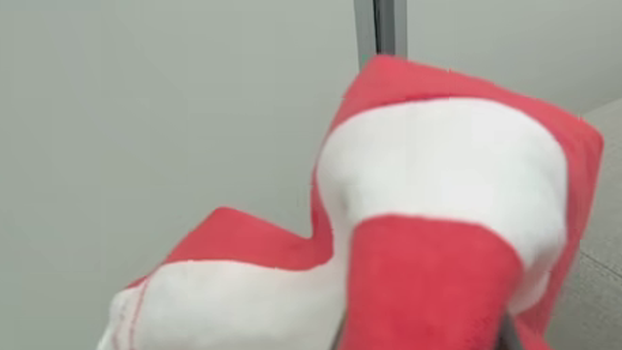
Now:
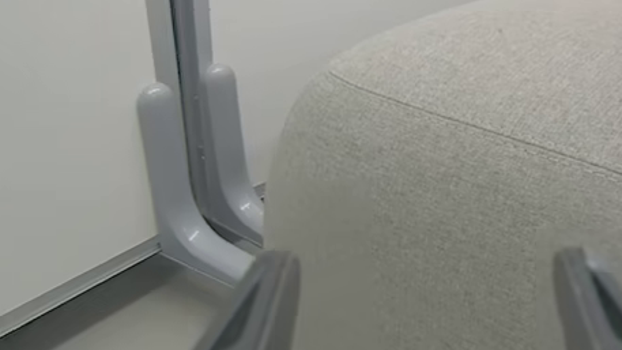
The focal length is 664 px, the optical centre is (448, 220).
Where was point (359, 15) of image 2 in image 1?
[536, 76]
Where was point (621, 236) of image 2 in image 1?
out of view
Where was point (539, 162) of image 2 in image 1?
out of view
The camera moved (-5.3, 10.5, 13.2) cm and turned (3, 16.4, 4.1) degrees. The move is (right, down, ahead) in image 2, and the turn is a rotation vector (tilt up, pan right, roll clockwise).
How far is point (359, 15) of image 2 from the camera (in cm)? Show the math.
In image 1: (536, 76)
Lens distortion: small
Without the rotation = (536, 76) rotated by (-3, -16.4, -4.1) degrees = (335, 113)
Shift in y = 113 - 15 = 98 px
Pixels from centre = 113 - 220 = -107 px
Depth = (focal length · move down - pixels from centre · move ahead) / shift = (664 · 10.5 - (-107) · 13.2) / 98 = (6972 - (-1412.4)) / 98 = 8384.4 / 98 = 85.6 cm
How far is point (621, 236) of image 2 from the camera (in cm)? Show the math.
In image 1: out of view, so can't triangulate
Depth ≈ 32.5 cm
